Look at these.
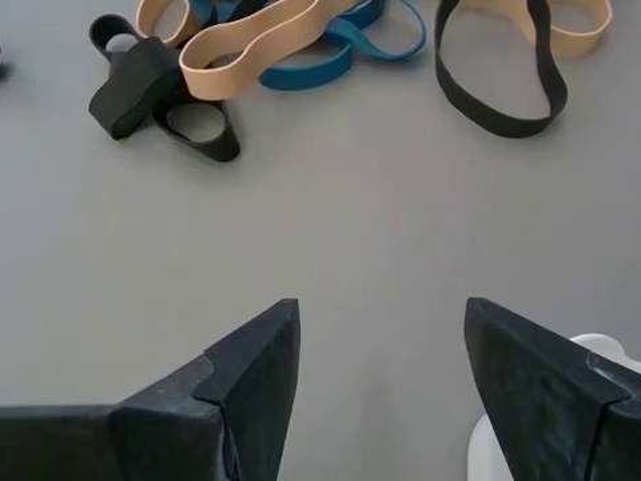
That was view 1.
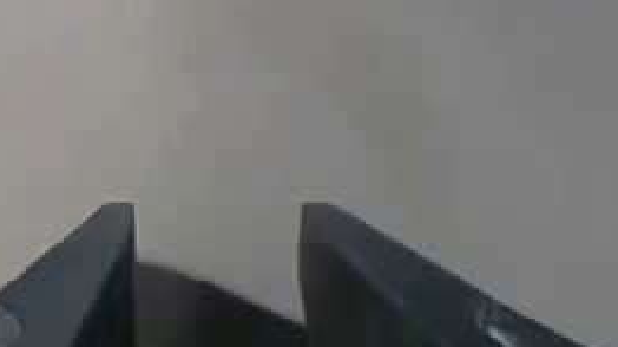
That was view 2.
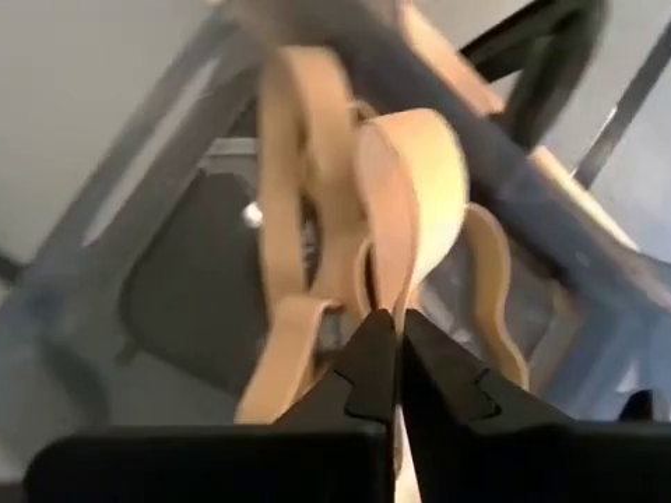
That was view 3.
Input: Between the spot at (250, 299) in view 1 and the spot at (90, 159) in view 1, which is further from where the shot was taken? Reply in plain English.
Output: The spot at (90, 159) in view 1, it's more distant.
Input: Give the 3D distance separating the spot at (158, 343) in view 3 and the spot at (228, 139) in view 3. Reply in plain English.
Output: About 3.2 inches apart.
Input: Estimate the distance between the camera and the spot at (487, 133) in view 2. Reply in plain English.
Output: About 8.4 inches.
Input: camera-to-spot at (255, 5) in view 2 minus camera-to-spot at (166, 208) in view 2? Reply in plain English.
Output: The gap is 1.3 inches.
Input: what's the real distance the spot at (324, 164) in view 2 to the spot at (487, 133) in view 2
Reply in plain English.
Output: Estimated: 1.8 inches.
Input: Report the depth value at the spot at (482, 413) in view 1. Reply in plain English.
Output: About 6.5 inches.
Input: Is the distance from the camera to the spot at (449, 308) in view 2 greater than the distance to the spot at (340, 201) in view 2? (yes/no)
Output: No.
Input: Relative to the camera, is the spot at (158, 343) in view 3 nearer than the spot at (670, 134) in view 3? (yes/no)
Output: Yes.
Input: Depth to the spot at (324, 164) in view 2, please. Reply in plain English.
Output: About 7.9 inches from the camera.
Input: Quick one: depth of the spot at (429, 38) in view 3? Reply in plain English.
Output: I'd estimate 7.4 inches.
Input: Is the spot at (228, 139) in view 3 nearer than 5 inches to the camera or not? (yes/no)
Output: No.
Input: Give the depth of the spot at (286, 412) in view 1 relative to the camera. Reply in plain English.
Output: Depth: 3.6 inches.
